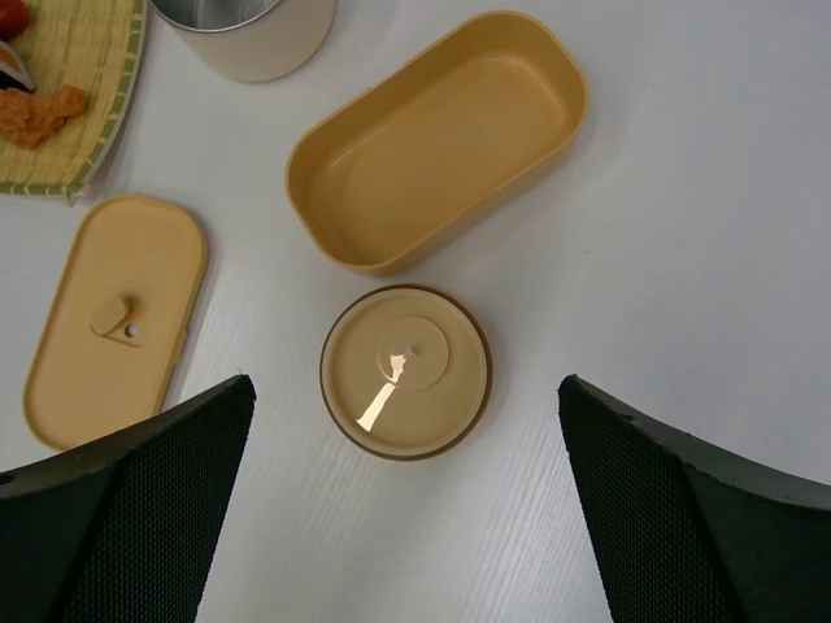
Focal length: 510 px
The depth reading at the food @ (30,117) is 361 millimeters.
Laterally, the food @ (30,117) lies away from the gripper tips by 272 millimeters left.
